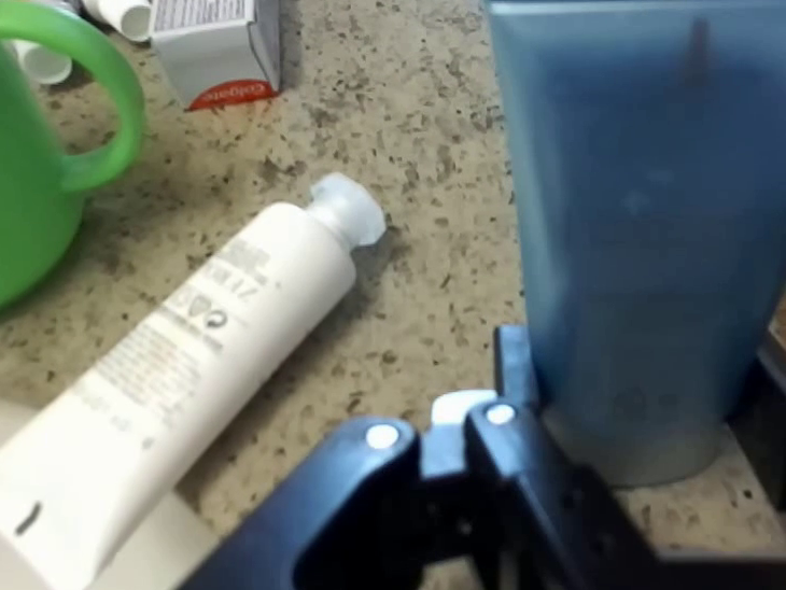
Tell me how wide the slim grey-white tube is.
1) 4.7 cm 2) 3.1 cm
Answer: 2)
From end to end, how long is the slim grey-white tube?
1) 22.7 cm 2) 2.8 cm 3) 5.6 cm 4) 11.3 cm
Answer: 4)
